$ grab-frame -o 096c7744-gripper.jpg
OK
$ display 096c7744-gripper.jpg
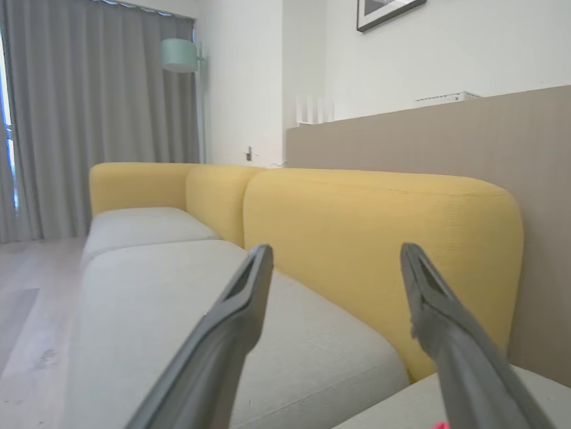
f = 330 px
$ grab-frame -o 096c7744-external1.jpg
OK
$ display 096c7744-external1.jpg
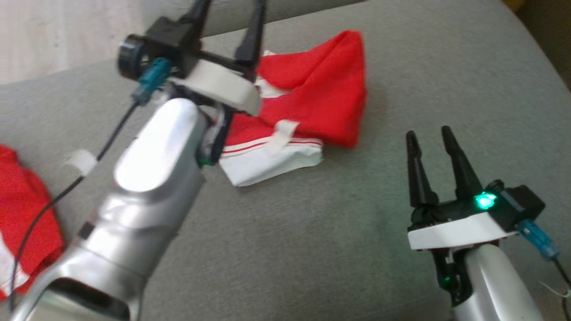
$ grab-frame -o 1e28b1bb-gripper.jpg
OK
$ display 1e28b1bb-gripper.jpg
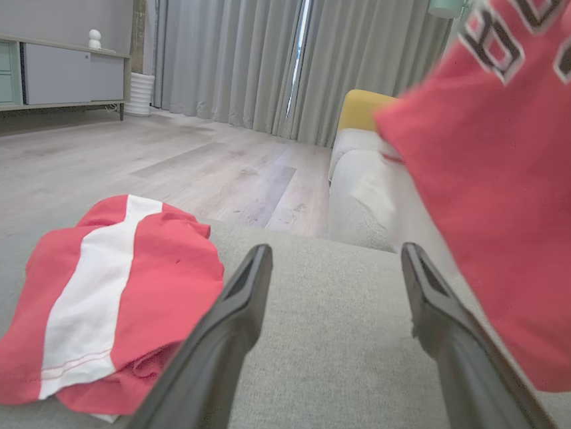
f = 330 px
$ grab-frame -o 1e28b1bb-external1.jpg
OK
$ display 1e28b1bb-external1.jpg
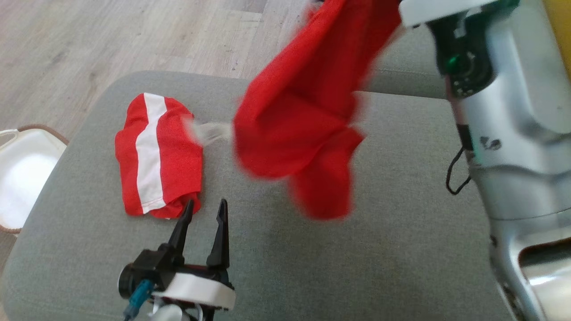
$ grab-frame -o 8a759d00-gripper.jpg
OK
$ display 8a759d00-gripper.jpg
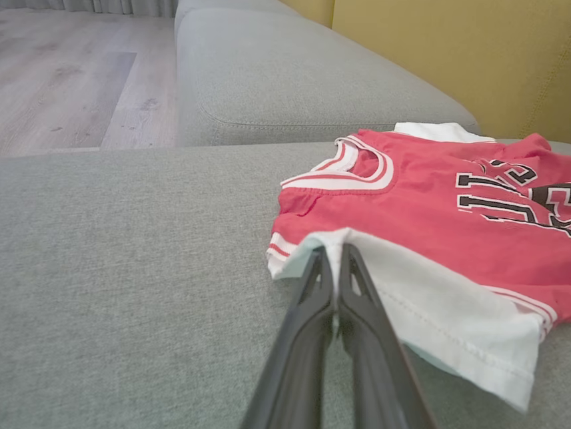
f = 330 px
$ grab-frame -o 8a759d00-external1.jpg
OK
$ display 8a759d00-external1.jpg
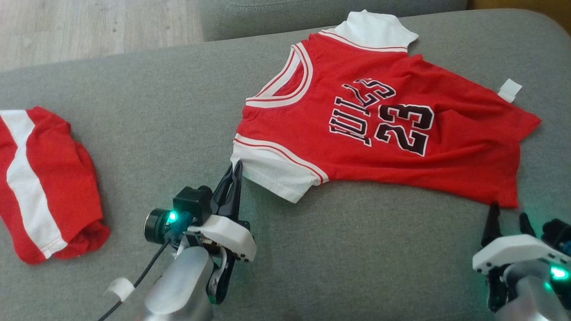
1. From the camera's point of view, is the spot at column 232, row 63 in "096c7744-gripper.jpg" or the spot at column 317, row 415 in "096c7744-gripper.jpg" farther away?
The spot at column 232, row 63 in "096c7744-gripper.jpg"
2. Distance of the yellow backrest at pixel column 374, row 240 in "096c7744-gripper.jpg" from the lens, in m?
Roughly 0.74 m
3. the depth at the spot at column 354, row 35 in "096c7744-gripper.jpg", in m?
Roughly 1.63 m
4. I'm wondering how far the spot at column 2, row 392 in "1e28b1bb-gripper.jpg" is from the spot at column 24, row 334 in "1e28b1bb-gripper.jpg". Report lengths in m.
Roughly 0.03 m
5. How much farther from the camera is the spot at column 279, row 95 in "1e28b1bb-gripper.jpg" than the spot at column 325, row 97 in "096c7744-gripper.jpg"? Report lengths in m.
1.70 m
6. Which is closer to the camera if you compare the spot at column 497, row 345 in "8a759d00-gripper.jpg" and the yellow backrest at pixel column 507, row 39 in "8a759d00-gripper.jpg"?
The spot at column 497, row 345 in "8a759d00-gripper.jpg"
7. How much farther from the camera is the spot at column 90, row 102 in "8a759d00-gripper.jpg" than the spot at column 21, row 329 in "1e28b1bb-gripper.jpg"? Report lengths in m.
1.14 m
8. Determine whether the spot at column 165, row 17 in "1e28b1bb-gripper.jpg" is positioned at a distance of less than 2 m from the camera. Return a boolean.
False
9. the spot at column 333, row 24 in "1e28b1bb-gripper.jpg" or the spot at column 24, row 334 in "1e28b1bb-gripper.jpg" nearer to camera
The spot at column 24, row 334 in "1e28b1bb-gripper.jpg"
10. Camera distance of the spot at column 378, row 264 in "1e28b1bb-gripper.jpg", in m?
Roughly 0.41 m
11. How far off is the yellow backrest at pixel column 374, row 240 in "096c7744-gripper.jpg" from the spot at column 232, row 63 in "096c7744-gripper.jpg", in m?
Roughly 2.13 m
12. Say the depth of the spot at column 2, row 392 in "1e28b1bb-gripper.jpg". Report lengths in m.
Roughly 0.19 m
